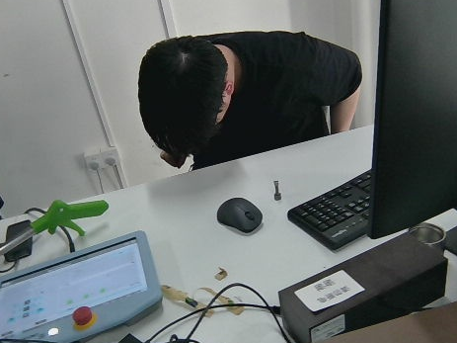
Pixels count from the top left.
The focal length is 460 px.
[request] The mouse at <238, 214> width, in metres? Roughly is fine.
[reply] 0.09 metres
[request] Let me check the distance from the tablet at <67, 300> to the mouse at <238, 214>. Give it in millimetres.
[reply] 348 millimetres
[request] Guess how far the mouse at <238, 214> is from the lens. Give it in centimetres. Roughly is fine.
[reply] 89 centimetres
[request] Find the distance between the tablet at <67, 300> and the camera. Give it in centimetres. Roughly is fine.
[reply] 77 centimetres
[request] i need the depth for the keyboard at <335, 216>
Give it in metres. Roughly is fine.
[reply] 0.84 metres
